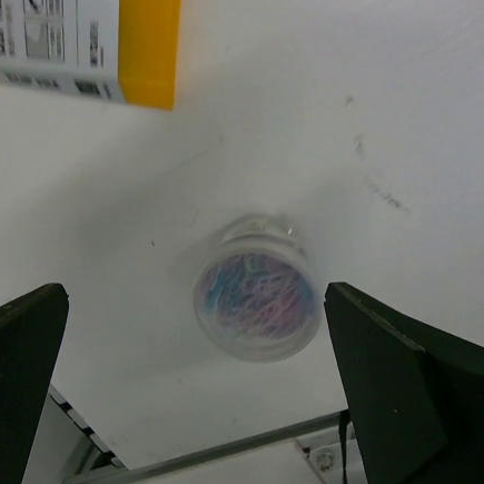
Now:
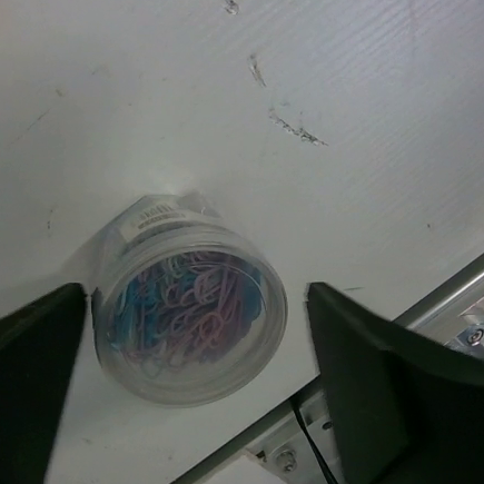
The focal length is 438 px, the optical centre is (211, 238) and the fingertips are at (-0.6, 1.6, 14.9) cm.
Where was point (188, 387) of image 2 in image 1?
[252, 349]
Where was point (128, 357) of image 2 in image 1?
[216, 320]
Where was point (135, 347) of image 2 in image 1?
[220, 314]
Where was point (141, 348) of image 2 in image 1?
[225, 316]
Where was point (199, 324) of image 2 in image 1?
[266, 308]
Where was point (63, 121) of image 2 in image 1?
[218, 156]
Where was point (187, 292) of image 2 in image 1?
[259, 285]
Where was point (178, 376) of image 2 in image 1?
[247, 340]
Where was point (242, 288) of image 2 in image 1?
[300, 293]
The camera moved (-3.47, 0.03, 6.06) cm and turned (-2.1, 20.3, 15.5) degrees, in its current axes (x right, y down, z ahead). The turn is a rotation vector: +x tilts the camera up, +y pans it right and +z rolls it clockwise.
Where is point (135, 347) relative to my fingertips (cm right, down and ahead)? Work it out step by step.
In image 1: (220, 314)
Lens distortion: small
Without the rotation = (220, 314) rotated by (2.1, -20.3, -15.5) degrees = (81, 317)
Disparity in x = 81 - 135 = -54 px
Pixels from centre = 81 - 211 = -130 px
Depth = (focal length * move right - pixels from centre * move ahead) / disparity = (438 * (-3.47) - (-130) * 6.06) / (-54) = (-1519.86 - (-787.8)) / (-54) = -732.06 / (-54) = 13.6 cm
Right of the camera = (x - centre x) * depth / focal length = (135 - 211) * 13.6 / 438 = -2.4 cm
Down from the camera = (y - centre y) * depth / focal length = (347 - 238) * 13.6 / 438 = 3.4 cm
Offset = (right, down, depth) - fingertips = (-2.4, 3.4, 13.6) - (-0.6, 1.6, 14.9) = (-1.8, 1.8, -1.3) cm
Would the fingertips close on that exact spot? yes
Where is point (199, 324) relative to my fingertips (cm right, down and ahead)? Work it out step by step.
In image 1: (266, 308)
Lens distortion: small
Without the rotation = (266, 308) rotated by (2.1, -20.3, -15.5) degrees = (126, 296)
Disparity in x = 126 - 199 = -73 px
Pixels from centre = 126 - 211 = -85 px
Depth = (focal length * move right - pixels from centre * move ahead) / disparity = (438 * (-3.47) - (-85) * 6.06) / (-73) = (-1519.86 - (-515.1)) / (-73) = -1004.76 / (-73) = 13.8 cm
Right of the camera = (x - centre x) * depth / focal length = (199 - 211) * 13.8 / 438 = -0.4 cm
Down from the camera = (y - centre y) * depth / focal length = (324 - 238) * 13.8 / 438 = 2.7 cm
Offset = (right, down, depth) - fingertips = (-0.4, 2.7, 13.8) - (-0.6, 1.6, 14.9) = (0.2, 1.1, -1.1) cm
Would the fingertips close on that exact spot? yes
